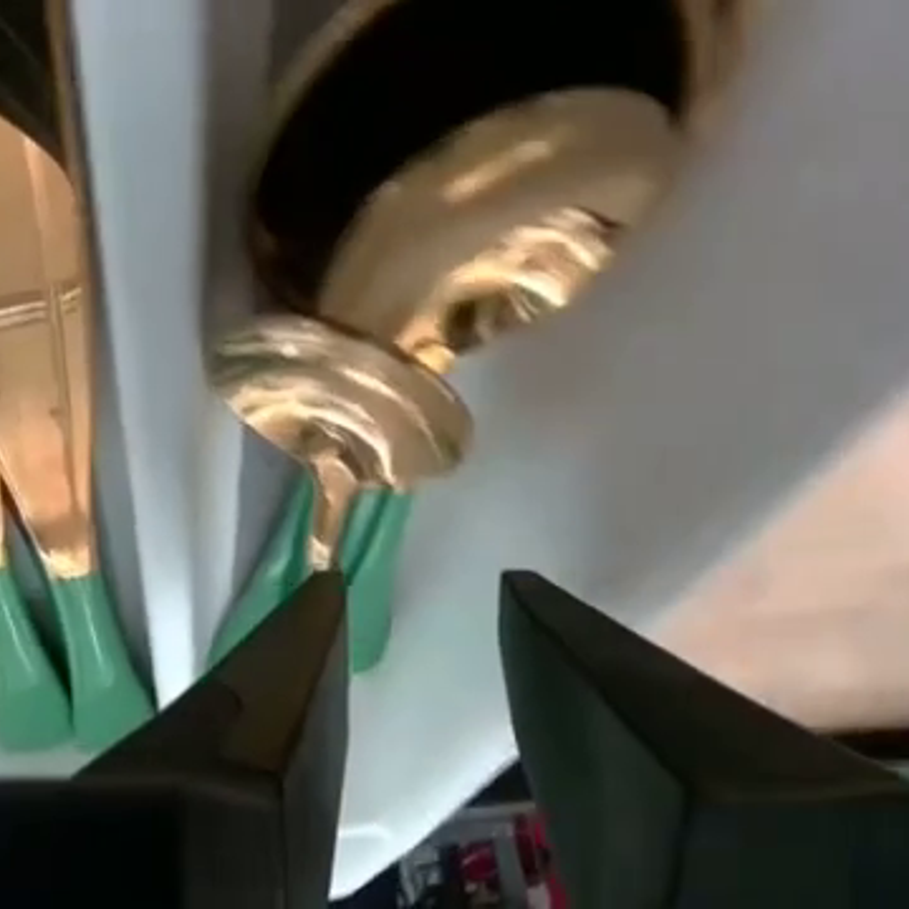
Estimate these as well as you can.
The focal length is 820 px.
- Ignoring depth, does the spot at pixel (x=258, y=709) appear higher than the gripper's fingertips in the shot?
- No.
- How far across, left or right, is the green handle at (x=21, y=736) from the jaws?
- Left 0.084 m.
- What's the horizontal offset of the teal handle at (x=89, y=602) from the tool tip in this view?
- Left 0.055 m.
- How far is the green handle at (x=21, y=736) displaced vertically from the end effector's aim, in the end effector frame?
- Down 0.071 m.
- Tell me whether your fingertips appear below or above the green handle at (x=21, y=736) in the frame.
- Above.
